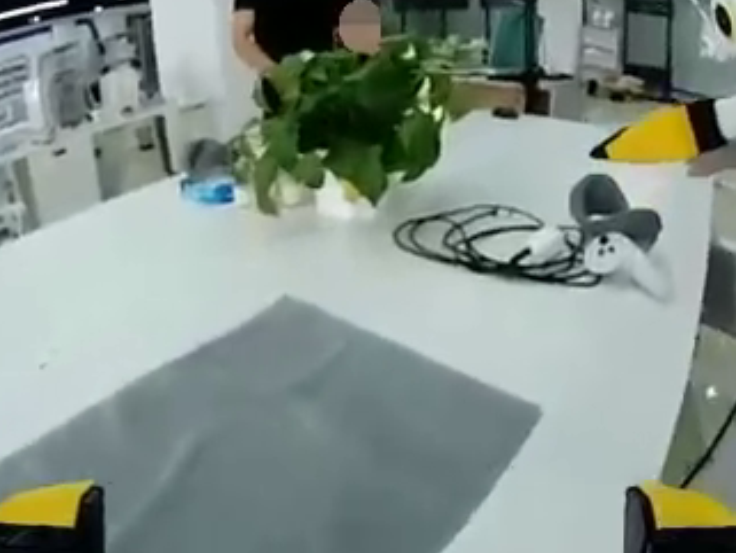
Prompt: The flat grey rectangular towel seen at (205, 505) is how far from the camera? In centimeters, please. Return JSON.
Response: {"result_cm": 32.6}

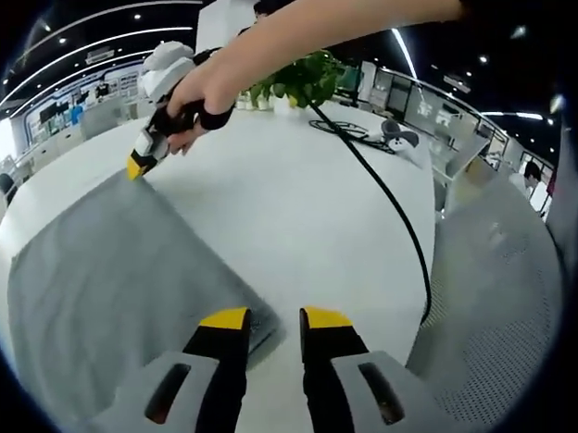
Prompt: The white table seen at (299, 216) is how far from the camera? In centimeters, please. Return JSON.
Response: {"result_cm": 24.1}

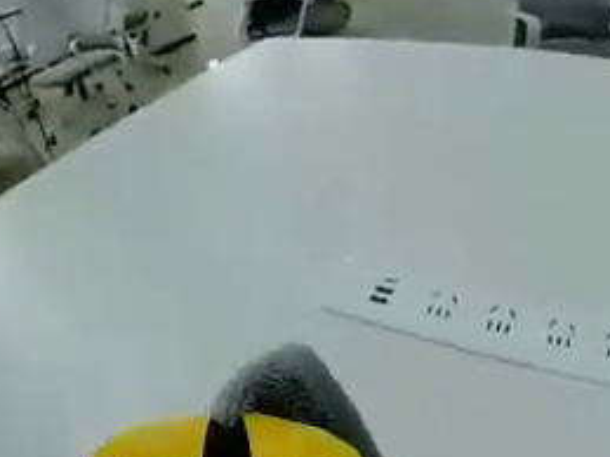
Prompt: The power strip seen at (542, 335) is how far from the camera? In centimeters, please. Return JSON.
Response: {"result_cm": 28.6}

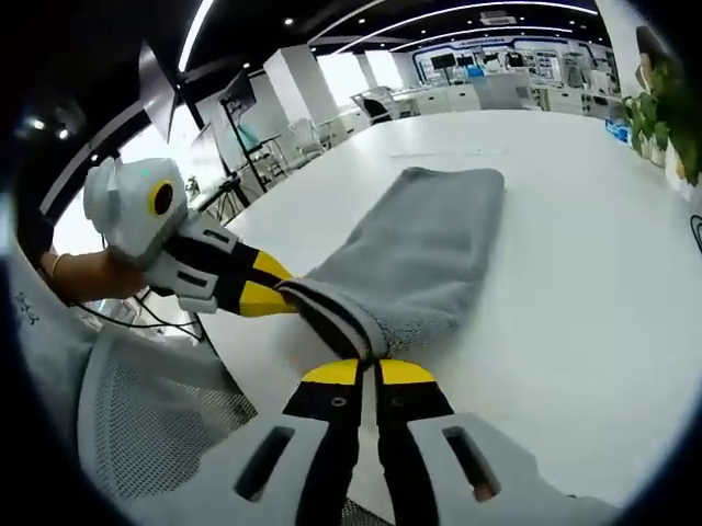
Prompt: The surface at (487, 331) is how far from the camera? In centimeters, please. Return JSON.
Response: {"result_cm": 16.4}

